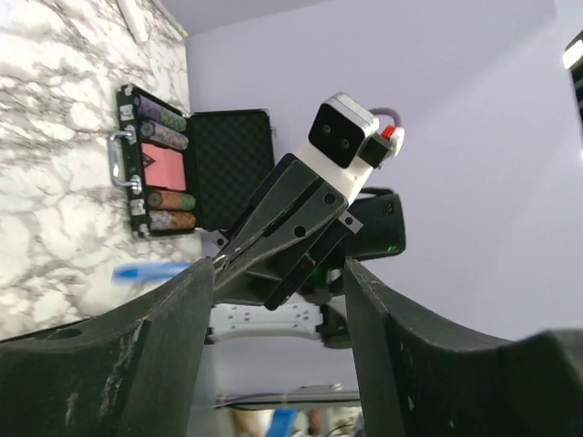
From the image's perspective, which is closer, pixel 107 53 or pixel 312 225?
pixel 312 225

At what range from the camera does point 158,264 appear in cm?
75.9

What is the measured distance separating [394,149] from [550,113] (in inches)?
31.22

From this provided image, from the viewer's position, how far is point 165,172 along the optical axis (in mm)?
776

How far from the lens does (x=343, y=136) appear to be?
0.846 ft

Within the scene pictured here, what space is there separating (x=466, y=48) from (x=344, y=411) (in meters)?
0.952

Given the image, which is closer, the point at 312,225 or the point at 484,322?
the point at 312,225

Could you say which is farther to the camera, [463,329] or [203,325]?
[203,325]

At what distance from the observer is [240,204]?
907mm

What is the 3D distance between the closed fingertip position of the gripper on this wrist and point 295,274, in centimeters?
11.8

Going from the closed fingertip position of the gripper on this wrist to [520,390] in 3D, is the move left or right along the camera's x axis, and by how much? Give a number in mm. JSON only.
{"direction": "right", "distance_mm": 32}

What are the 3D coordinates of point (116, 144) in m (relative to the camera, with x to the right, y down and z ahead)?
(-0.331, -0.147, 0.660)

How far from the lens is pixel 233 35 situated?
1.021 m

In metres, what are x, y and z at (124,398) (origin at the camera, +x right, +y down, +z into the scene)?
(-0.034, 0.036, 0.072)

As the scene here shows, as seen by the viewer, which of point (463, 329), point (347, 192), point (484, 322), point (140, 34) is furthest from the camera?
point (484, 322)

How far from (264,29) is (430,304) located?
2.830ft

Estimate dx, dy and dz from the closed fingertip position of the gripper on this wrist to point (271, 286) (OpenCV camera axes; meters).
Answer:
(-0.010, 0.028, 0.112)

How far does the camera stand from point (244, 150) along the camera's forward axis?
912 mm

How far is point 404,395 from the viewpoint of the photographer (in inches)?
2.75

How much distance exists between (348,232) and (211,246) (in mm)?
758

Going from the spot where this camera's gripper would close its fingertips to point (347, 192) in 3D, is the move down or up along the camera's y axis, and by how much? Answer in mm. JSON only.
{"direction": "up", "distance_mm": 42}

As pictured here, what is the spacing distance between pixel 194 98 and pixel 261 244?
926mm

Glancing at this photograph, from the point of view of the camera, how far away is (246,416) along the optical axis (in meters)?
1.017

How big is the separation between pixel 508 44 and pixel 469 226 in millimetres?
454

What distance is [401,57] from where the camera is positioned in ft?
2.993

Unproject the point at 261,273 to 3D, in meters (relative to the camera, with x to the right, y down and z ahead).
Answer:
(-0.022, 0.034, 0.241)

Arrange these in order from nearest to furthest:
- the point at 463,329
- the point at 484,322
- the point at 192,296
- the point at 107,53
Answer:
the point at 463,329 → the point at 192,296 → the point at 107,53 → the point at 484,322
